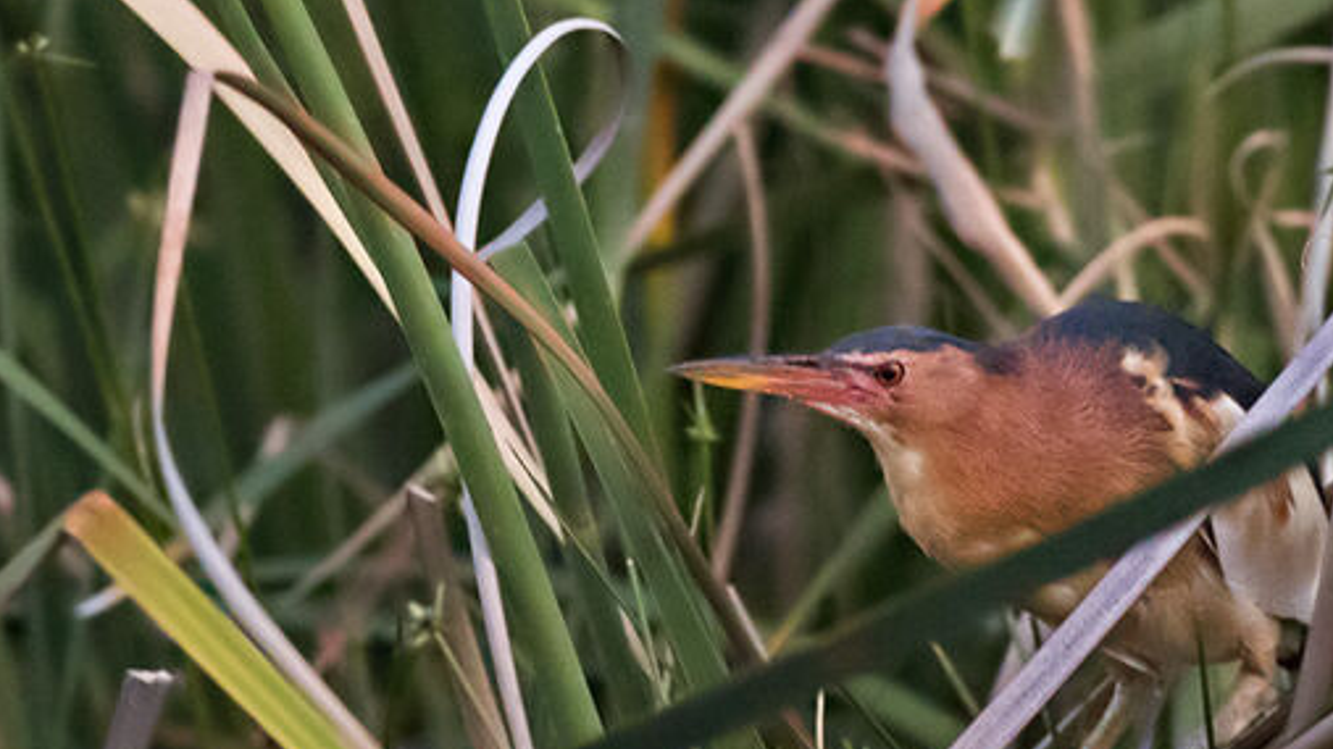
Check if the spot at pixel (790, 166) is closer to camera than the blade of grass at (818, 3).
No

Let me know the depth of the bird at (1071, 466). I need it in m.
I'd estimate 0.952 meters.

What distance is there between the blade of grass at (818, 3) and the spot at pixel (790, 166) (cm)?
Best guess: 16.7 centimeters.

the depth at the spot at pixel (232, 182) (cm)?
The depth is 114.3 centimeters.

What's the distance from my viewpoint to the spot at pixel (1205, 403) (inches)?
About 37.0 inches from the camera.

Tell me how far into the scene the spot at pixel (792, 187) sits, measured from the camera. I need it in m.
Its depth is about 1.210 meters.

